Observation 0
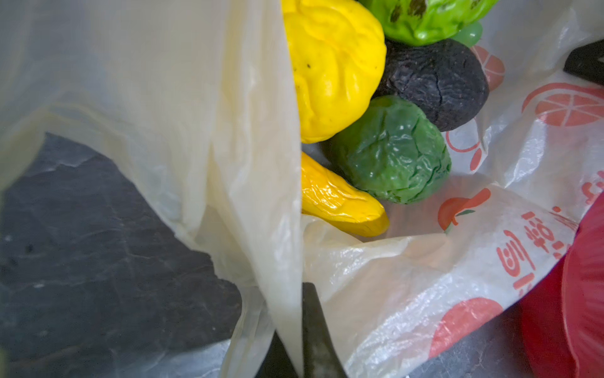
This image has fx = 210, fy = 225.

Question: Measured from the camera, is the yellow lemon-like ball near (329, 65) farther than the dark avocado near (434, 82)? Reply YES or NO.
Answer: NO

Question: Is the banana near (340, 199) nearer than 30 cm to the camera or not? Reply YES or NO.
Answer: YES

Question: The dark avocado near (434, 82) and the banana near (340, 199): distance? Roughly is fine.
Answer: 8 cm

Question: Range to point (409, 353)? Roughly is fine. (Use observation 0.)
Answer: 9 cm

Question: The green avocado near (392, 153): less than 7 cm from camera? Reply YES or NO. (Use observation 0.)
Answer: NO

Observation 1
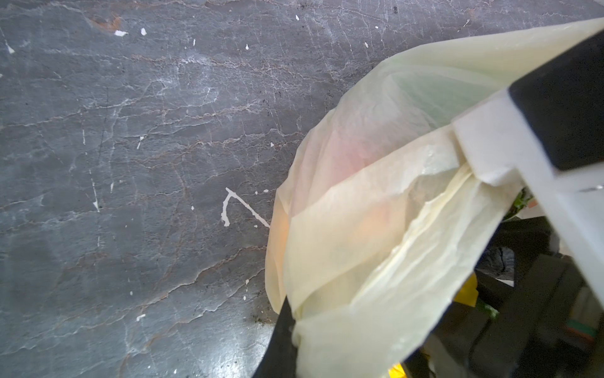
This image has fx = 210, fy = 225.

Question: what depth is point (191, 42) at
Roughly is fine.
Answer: 16 cm

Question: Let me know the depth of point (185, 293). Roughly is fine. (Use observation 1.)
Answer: 14 cm

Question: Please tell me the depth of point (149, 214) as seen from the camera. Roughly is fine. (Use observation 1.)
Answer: 14 cm

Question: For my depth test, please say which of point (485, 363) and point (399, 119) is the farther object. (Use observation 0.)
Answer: point (485, 363)

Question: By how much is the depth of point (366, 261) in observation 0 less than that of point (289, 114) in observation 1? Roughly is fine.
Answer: 7 cm

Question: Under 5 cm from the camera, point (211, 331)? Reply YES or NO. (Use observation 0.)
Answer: NO

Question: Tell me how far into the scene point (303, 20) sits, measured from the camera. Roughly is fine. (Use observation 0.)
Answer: 8 cm

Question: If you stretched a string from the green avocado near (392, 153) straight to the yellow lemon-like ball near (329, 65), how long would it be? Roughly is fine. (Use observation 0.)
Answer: 5 cm

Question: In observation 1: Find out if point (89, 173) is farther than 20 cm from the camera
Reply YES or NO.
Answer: NO

